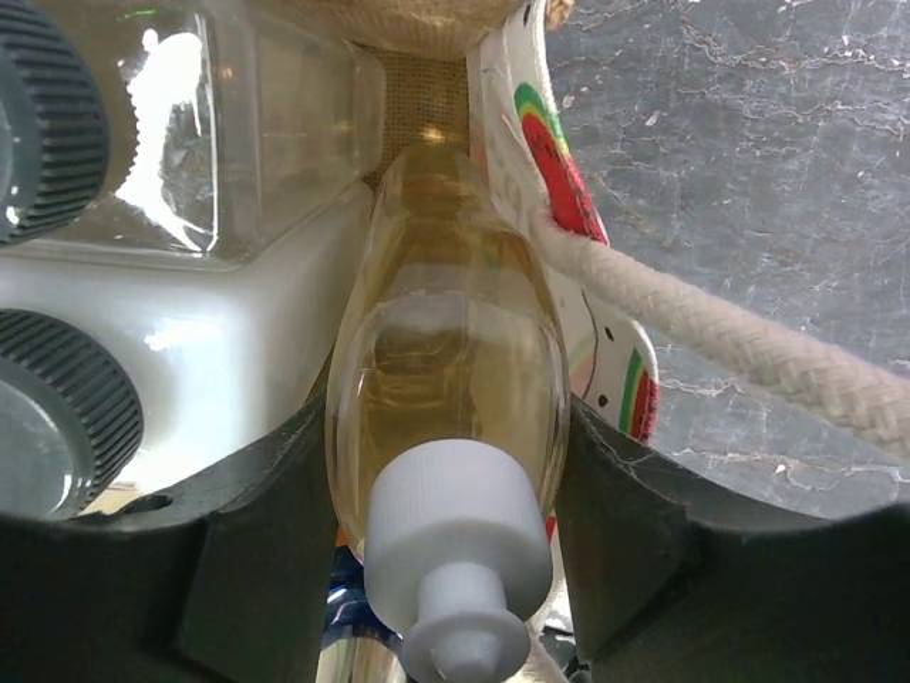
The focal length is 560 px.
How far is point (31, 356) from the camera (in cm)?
8.4
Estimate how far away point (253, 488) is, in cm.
8.3
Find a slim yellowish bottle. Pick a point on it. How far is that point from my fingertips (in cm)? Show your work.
Where the fingertips would meet: pixel (448, 406), depth ≈ 14.9 cm
Slim yellowish bottle: pixel (447, 426), depth ≈ 11.0 cm
Ahead = object depth − fingertip depth = 11.0 − 14.9 = -3.9 cm
Right of the fingertips ≈ 0.0 cm
Down from the fingertips ≈ 0.0 cm
Total distance = √(ahead² + right² + down²) = √((-3.9)² + 0.0² + 0.0²) = 3.9 cm
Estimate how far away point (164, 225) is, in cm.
8.9
